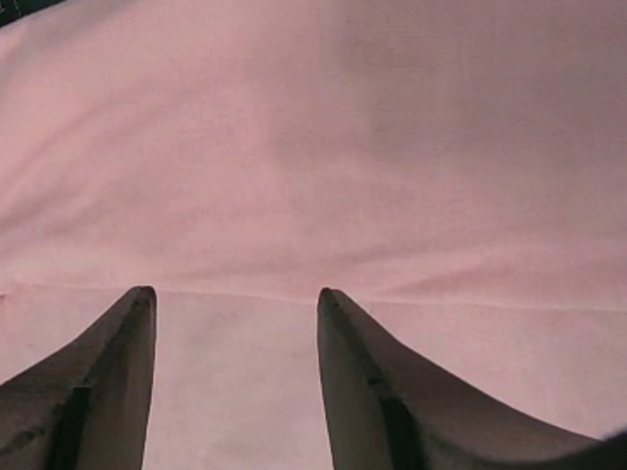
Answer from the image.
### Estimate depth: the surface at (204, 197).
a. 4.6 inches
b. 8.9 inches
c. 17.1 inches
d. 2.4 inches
b

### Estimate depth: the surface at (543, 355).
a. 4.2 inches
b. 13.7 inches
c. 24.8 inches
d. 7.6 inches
d

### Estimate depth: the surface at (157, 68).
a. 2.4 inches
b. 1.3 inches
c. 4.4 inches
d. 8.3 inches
d

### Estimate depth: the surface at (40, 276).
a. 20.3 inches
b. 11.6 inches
b

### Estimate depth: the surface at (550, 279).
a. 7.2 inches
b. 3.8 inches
a

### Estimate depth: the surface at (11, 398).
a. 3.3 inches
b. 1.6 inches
a

